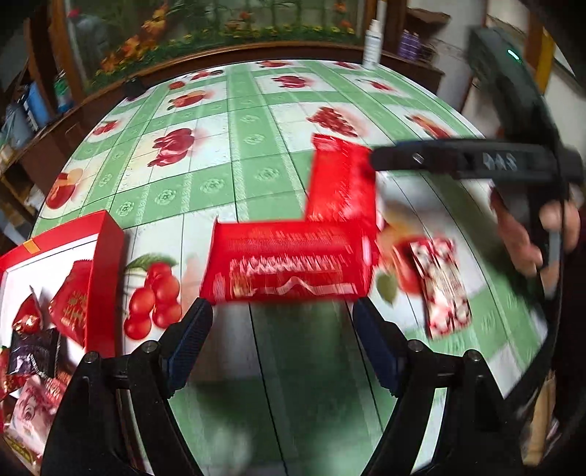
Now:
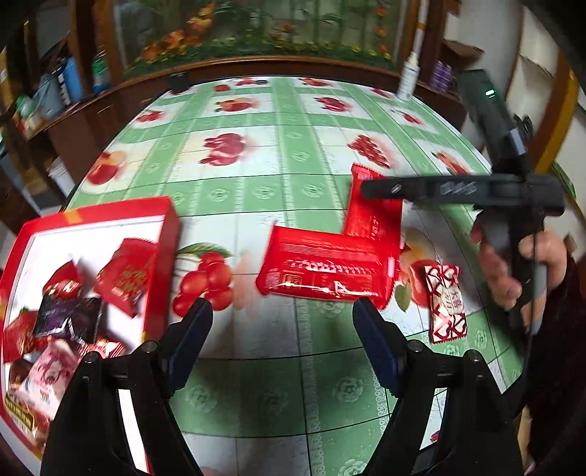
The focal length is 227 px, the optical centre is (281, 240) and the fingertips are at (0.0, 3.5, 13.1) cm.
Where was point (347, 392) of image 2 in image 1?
[327, 412]
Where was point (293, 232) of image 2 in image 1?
[239, 226]
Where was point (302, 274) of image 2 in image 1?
[252, 275]
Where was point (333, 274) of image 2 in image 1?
[291, 270]
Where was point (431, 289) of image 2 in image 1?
[422, 272]
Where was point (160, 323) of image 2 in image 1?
[111, 349]
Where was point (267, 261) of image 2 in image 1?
[211, 265]
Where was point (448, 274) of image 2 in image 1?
[441, 252]
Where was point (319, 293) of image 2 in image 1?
[276, 295]
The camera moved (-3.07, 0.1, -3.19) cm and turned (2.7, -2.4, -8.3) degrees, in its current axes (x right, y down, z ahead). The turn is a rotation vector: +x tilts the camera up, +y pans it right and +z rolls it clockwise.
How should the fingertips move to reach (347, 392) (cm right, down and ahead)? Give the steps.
Match in image 1: (327, 412)
Lens distortion: too large to triangulate
Estimated depth ≈ 12.7 cm
Right of the camera ≈ 4.6 cm
Down from the camera ≈ 10.7 cm
From the fingertips = (right, down, depth) - fingertips = (4.6, 10.7, 12.7) - (0.0, 3.5, 13.1) = (4.6, 7.2, -0.4) cm
Is that point where the fingertips would close? no
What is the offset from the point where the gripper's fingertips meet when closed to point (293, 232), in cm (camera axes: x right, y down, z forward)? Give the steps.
Match in image 1: (239, 226)
Lens distortion: small
With the camera's turn undone = (239, 226) rotated by (-2.7, 2.4, 8.3) degrees = (250, 232)
Shift in x = 250 - 293 = -43 px
Pixels from centre = 250 - 281 = -31 px
Depth = (focal length * move right - pixels from centre * move ahead) / shift = (227 * (-3.07) - (-31) * (-3.19)) / (-43) = (-696.89 - 98.89) / (-43) = -795.78 / (-43) = 18.5 cm
Right of the camera = (x - centre x) * depth / focal length = (293 - 281) * 18.5 / 227 = 1.0 cm
Down from the camera = (y - centre y) * depth / focal length = (232 - 240) * 18.5 / 227 = -0.7 cm
From the fingertips = (right, down, depth) - fingertips = (1.0, -0.7, 18.5) - (0.0, 3.5, 13.1) = (1.0, -4.2, 5.4) cm
Is that point where the fingertips would close? no
